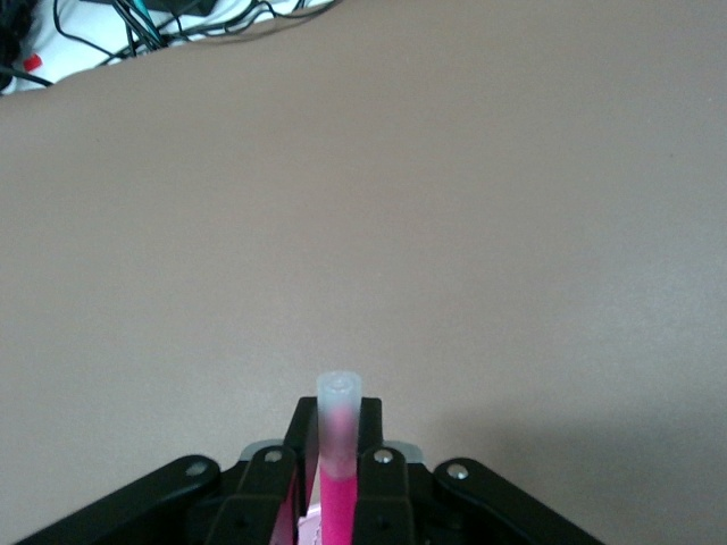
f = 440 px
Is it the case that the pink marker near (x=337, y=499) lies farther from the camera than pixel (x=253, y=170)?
Nope
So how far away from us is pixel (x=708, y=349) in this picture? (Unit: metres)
0.282 m
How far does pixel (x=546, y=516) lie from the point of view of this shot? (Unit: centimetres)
9.4 cm
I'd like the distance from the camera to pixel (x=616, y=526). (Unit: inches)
10.2 in
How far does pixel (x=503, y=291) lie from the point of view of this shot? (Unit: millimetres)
315 mm
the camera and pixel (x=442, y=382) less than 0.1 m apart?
Nope
